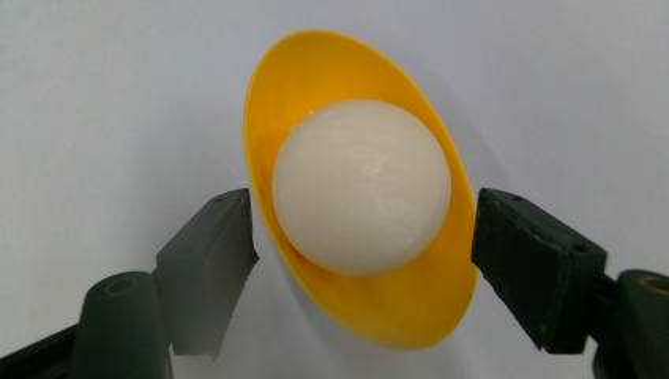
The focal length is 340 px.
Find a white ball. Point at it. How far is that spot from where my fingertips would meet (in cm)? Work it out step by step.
Where the fingertips would meet: pixel (361, 209), depth ≈ 11.2 cm
White ball: pixel (362, 193), depth ≈ 11.7 cm
Forward = object depth - fingertip depth = 11.7 - 11.2 = 0.5 cm
Right of the fingertips ≈ 0.1 cm
Down from the fingertips ≈ -0.5 cm
Distance = √(forward² + right² + down²) = √(0.5² + 0.1² + (-0.5)²) = 0.7 cm
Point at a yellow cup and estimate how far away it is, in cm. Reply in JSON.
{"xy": [395, 316], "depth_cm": 12.8}
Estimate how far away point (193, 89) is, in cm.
19.7
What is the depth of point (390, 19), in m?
0.20
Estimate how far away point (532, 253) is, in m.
0.07
